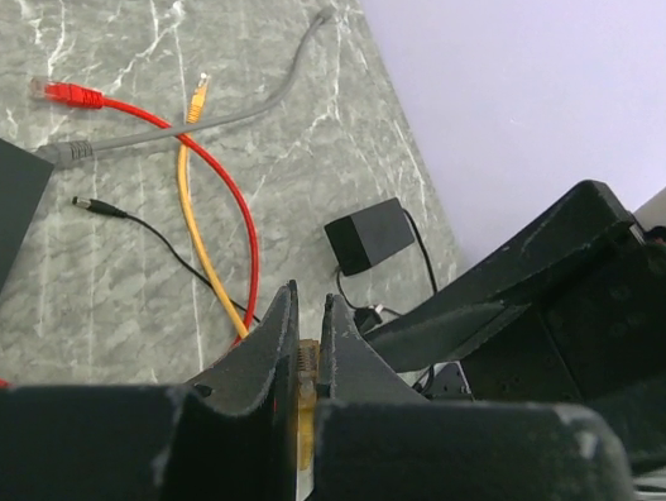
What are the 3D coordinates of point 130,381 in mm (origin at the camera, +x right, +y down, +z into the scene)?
(-130, 84, 319)

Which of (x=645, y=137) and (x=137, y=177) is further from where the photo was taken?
(x=645, y=137)

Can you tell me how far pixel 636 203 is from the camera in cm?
61.6

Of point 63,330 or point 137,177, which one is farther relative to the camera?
point 137,177

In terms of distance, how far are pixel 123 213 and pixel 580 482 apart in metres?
0.354

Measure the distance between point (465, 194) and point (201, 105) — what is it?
0.444 metres

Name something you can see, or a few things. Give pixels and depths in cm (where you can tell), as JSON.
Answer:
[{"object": "black power adapter", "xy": [367, 242], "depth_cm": 49.7}, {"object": "plug", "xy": [305, 383]}]

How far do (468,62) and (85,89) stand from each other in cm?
52.0

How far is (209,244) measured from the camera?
398 mm

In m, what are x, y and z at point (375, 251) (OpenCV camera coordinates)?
(0.044, 0.001, 0.505)

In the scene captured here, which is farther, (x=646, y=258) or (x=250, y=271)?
(x=250, y=271)

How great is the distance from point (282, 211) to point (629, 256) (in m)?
0.351

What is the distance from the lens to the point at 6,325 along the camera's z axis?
27.6 cm

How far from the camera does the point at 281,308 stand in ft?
0.413

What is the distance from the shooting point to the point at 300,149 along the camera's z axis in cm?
52.2

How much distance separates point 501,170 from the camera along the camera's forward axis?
0.702m

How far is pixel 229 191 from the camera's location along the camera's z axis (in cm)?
42.9

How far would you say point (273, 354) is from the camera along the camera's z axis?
0.312 ft
